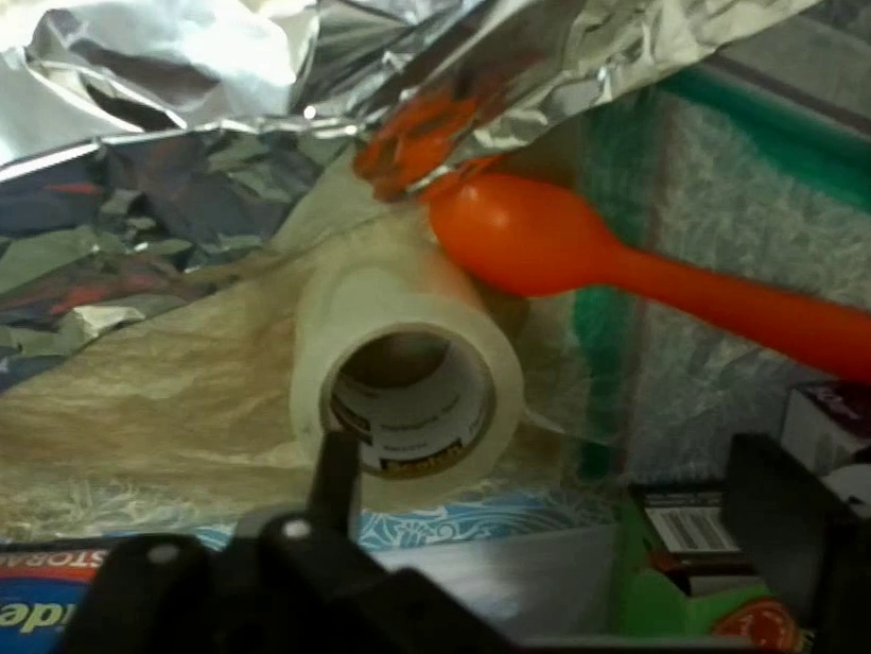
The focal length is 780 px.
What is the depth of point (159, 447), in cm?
24.0
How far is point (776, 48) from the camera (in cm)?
20.7
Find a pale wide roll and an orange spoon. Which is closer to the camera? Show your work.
Pale wide roll: at (406, 373), depth ≈ 23.6 cm
Orange spoon: at (520, 231), depth ≈ 21.5 cm
Depths: 21.5 < 23.6
Closer to the camera: orange spoon
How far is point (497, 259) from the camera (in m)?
0.219
